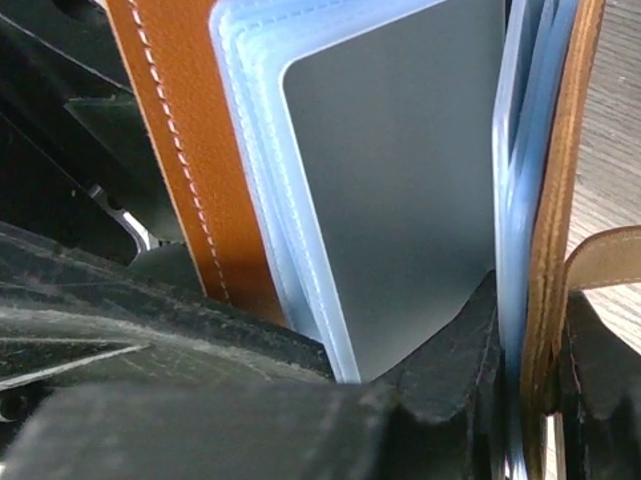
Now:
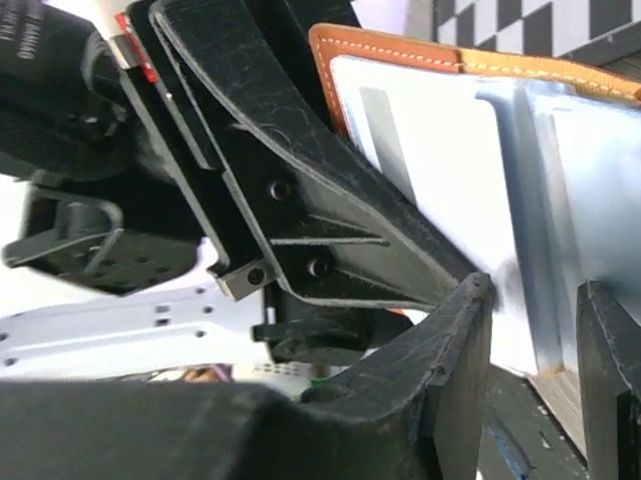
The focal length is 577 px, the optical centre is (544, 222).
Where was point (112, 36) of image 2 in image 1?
out of view
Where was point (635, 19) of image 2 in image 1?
out of view
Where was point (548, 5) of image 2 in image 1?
out of view
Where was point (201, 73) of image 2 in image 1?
out of view
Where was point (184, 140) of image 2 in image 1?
out of view
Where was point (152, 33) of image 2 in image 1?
out of view
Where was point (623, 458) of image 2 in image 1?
on the gripper
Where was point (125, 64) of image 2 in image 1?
out of view
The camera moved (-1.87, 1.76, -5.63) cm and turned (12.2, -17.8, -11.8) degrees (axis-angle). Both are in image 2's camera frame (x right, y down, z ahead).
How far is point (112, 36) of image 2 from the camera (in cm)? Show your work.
Match in image 1: out of view, so can't triangulate
Depth: about 16.2 cm
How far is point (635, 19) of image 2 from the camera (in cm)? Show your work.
Match in image 1: out of view, so can't triangulate
Depth: about 28.6 cm
